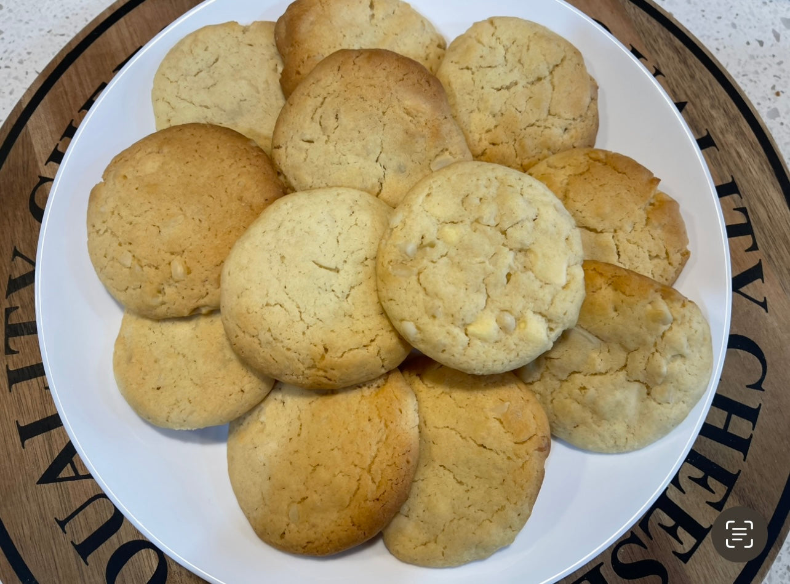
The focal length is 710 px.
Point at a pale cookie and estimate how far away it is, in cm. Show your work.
Location: (480, 268)
Endpoints: (442, 168), (518, 366)
Apparent span = √((518 − 442)² + (366 − 168)²) = 212 px
Actual span ≈ 7.8 cm
Depth = focal length × actual span ÷ apparent span = 710 × 7.8 ÷ 212 = 26.1 cm
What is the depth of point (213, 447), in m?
0.311
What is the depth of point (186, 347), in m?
0.294
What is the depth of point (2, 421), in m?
0.327
